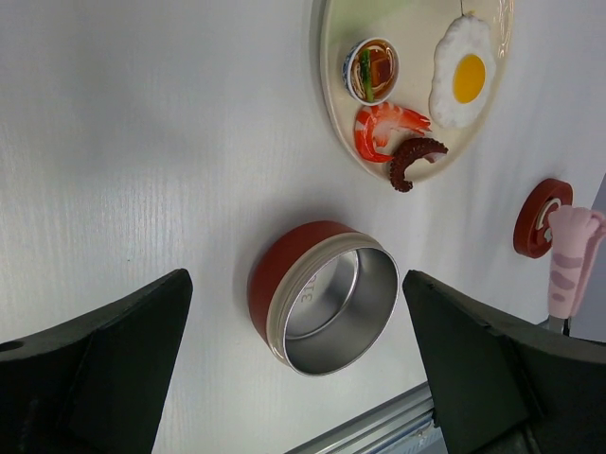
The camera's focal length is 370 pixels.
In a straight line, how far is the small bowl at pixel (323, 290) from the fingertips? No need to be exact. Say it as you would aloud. Eighteen centimetres.
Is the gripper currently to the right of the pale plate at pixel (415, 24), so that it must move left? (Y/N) N.
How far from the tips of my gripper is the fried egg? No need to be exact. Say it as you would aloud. Twenty-six centimetres.
